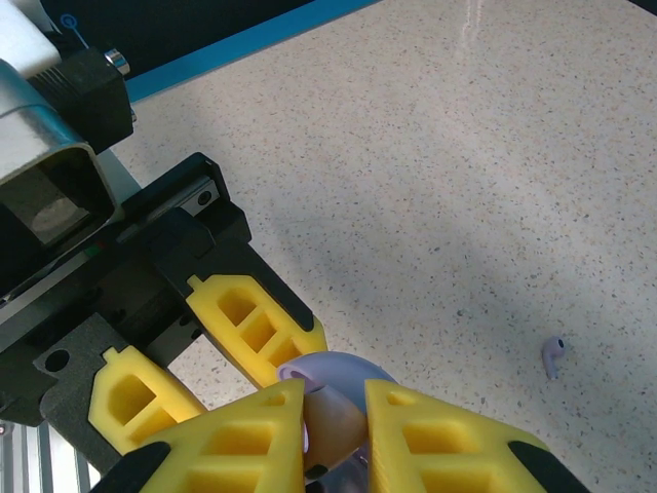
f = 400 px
Q: What depth would a depth sensor at the camera report for the surface at [574, 151] (cm)?
A: 40.8
Q: How far into the scene is the surface at [471, 253], counting from the camera (cm)?
A: 36.8
Q: Is the surface at [454, 125] less than 30 centimetres out from the lens?
A: No
Q: Checking: how far is the surface at [242, 335] from my camera right now (cm)?
A: 11.9
Q: How far back from the lens is the surface at [39, 46] (cm)?
A: 7.5
Q: From this vantage point, how far off is the surface at [160, 71] (cm)?
A: 59.7
Q: Q: distance between the surface at [454, 125] and the surface at [160, 71] (cm)?
A: 43.9
Q: The surface at [288, 300] is how far from the camera (cm)?
A: 12.6
